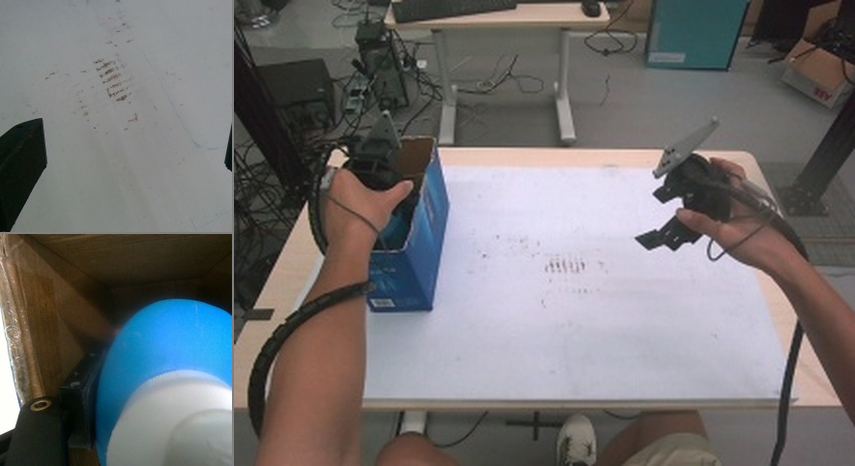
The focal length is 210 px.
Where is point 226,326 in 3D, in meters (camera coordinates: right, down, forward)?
(0.041, -0.009, 0.073)

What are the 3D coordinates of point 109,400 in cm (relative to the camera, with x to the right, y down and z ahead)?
(-0.2, 1.8, 7.7)

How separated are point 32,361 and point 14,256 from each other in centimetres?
3.3

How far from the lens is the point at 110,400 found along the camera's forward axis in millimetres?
77

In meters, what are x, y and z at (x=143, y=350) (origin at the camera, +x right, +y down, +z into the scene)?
(0.010, 0.000, 0.073)

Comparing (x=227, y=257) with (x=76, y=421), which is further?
(x=227, y=257)

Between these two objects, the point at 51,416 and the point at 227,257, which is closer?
the point at 51,416

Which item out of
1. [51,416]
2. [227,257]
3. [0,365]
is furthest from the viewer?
[0,365]

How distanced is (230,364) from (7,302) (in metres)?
0.075

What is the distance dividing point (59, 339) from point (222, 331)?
59 mm

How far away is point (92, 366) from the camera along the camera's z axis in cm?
8.6

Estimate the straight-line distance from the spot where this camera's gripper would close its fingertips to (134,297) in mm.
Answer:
128

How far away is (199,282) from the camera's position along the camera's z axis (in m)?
0.202

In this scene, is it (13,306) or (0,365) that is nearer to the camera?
(13,306)

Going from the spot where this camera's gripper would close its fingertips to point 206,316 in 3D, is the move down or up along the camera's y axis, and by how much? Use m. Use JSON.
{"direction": "up", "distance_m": 0.020}

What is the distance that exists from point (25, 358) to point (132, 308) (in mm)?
165

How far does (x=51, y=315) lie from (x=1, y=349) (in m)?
0.219

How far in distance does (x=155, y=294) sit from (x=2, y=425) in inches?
10.11

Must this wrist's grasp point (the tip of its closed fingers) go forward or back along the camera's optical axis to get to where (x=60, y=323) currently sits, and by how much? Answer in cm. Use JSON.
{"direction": "back", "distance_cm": 3.1}

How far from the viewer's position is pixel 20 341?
71mm

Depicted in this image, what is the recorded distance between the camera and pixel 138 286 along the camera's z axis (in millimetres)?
220

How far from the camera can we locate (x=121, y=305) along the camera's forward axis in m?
0.226

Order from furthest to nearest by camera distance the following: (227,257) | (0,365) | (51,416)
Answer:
1. (0,365)
2. (227,257)
3. (51,416)

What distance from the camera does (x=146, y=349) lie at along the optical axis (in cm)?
7.3

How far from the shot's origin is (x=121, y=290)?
0.223 metres

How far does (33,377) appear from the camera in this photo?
69mm

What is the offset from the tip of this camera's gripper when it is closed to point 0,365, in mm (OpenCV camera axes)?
(-167, 11, 170)
